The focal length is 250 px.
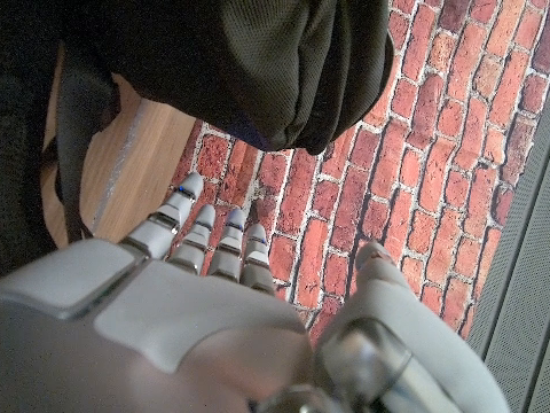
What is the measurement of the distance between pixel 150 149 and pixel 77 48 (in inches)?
8.97

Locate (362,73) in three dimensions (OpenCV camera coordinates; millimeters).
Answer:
(54, -77, 168)

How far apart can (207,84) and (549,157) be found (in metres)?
1.877

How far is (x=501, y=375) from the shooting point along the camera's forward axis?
1185 mm

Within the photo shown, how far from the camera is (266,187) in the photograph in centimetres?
55.6

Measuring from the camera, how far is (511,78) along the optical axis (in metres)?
0.724

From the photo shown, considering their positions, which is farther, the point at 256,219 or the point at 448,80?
the point at 448,80

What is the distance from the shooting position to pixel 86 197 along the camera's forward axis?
23.6cm

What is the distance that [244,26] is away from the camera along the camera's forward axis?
10.8 cm

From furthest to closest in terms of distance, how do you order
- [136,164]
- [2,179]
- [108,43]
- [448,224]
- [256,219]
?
[448,224], [256,219], [136,164], [108,43], [2,179]

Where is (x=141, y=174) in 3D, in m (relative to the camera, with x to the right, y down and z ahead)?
(-0.191, -0.041, 0.351)

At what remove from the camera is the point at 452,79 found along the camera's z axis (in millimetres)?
698

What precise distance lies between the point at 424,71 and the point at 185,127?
0.612m

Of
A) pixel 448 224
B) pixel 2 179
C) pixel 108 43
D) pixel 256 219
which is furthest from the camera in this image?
pixel 448 224

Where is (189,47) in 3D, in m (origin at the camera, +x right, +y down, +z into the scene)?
(-0.042, -0.071, 0.123)

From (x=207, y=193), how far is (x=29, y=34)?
1.385 feet

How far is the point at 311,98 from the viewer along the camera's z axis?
0.157 metres

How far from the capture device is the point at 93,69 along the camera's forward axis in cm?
14.0

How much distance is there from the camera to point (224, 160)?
0.540m

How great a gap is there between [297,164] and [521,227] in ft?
4.620

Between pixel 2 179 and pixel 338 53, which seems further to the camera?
pixel 338 53

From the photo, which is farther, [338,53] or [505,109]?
[505,109]

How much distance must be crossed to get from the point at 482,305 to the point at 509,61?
1.121m
